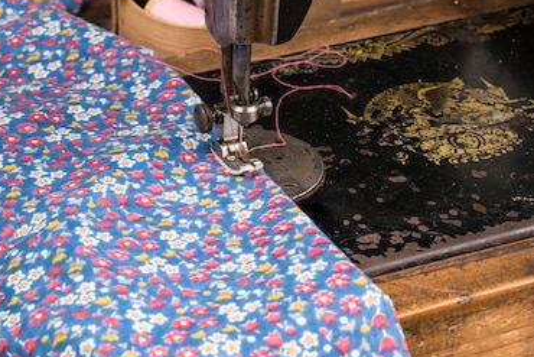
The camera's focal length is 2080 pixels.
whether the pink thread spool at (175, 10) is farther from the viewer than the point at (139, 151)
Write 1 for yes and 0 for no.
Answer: 1
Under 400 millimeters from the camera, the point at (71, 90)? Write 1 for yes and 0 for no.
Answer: 0
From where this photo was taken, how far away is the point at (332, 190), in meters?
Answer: Roughly 0.873 meters
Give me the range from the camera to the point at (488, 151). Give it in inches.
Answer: Roughly 35.3 inches
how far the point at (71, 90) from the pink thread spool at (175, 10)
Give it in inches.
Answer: Roughly 4.7 inches
